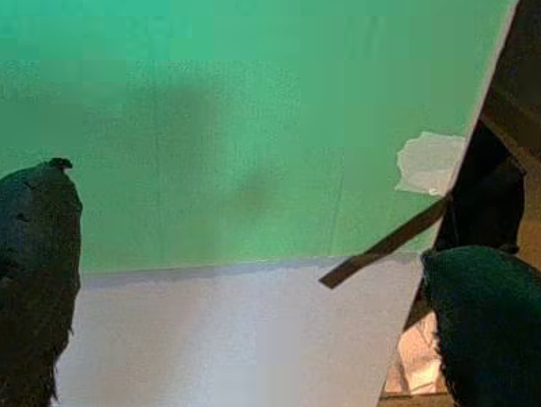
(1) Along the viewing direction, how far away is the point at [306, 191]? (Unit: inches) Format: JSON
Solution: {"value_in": 14.3}
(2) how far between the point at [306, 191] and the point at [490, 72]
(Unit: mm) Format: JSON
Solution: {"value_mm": 129}
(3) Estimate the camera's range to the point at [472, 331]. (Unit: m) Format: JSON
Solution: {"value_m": 0.087}
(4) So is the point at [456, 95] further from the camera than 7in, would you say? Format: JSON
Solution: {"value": true}
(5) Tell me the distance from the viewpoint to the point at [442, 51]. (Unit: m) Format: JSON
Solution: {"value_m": 0.324}
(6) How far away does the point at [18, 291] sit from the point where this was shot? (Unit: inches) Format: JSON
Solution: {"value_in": 2.5}
